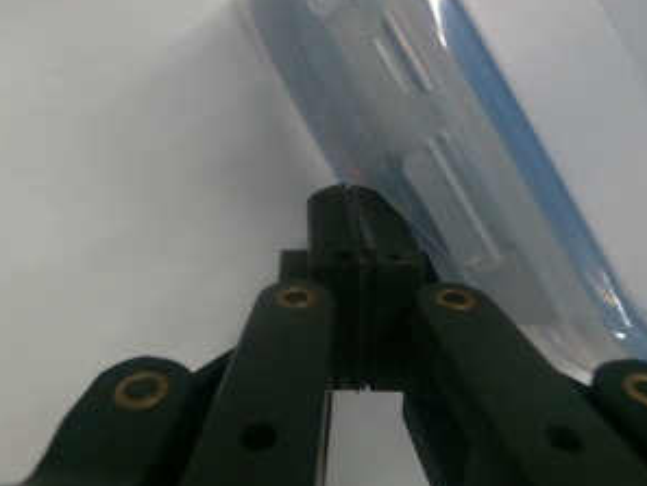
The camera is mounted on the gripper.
point <264, 249> or point <475, 323> farther away: Point <264, 249>.
point <107, 356> depth estimate: 0.10 m.
direct distance point <107, 356>–point <264, 249>: 0.04 m.
point <584, 1> vs point <312, 162> depth delta: 0.04 m.
distance from point <332, 321> to point <584, 1>: 0.15 m.
